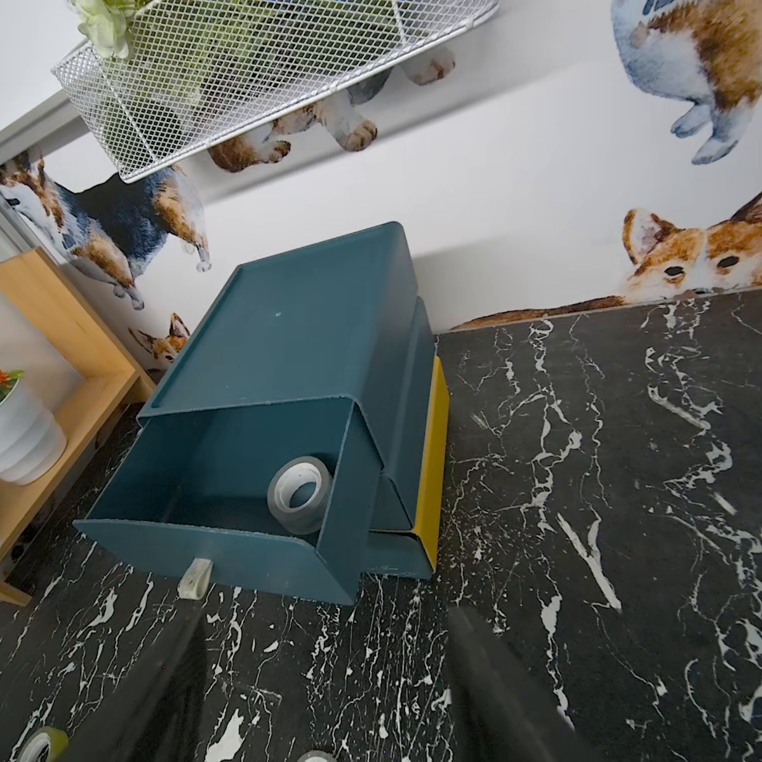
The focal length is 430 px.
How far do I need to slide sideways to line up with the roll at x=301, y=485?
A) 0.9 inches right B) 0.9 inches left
B)
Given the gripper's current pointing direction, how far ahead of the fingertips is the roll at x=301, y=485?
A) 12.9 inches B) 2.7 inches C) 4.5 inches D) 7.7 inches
D)
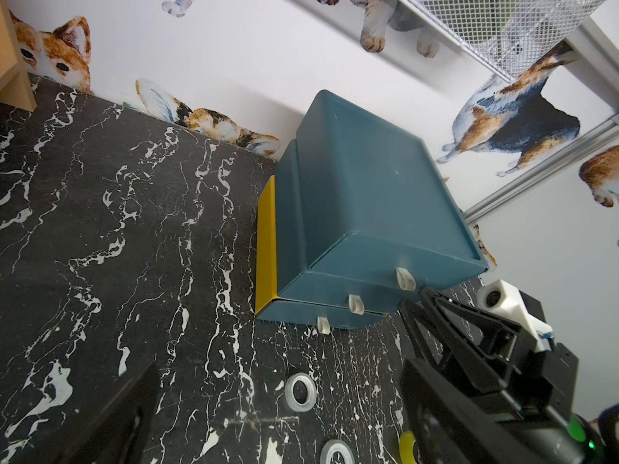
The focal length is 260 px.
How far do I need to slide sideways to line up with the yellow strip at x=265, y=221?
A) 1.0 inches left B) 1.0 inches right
A)
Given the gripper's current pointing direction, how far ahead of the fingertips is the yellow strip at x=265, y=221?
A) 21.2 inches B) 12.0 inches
B)
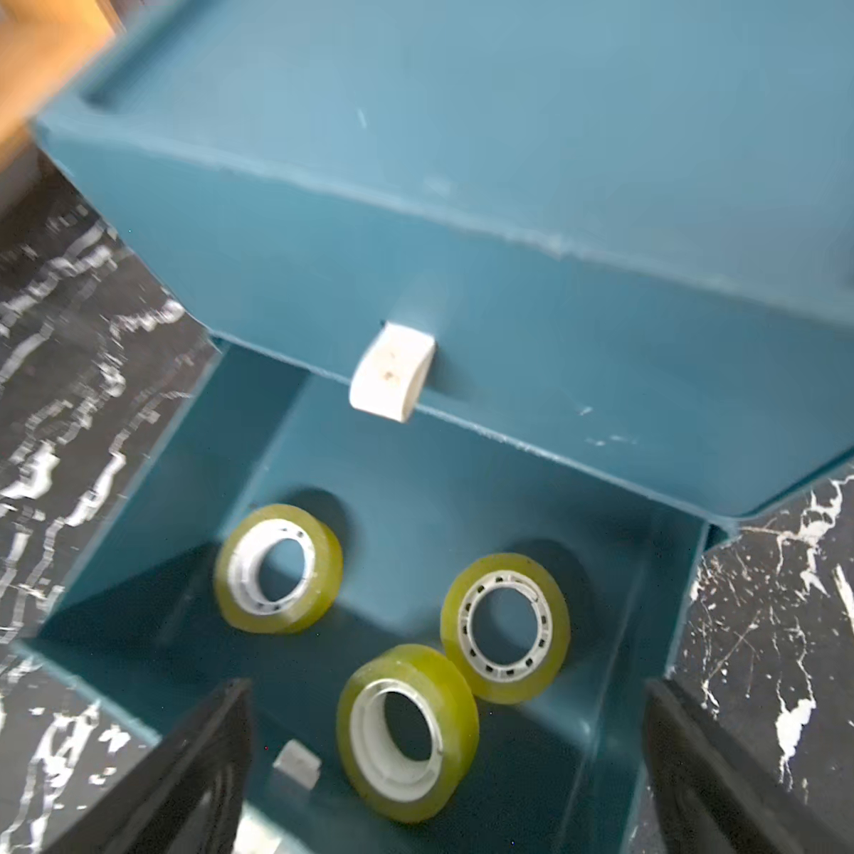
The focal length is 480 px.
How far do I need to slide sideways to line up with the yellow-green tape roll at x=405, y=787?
0.6 inches left
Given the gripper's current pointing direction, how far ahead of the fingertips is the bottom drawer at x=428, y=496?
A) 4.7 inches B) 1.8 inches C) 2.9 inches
A)
